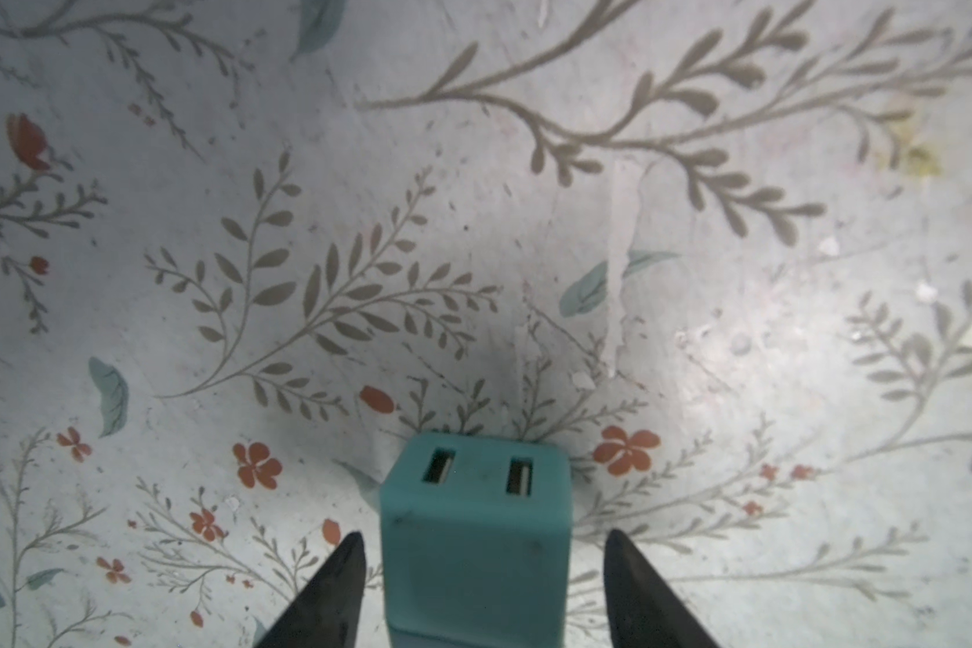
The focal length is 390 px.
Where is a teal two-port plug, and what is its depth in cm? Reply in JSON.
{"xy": [477, 496], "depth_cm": 8.1}
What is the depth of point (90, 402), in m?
0.12
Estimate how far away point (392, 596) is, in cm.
8.5
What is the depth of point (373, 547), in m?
0.12
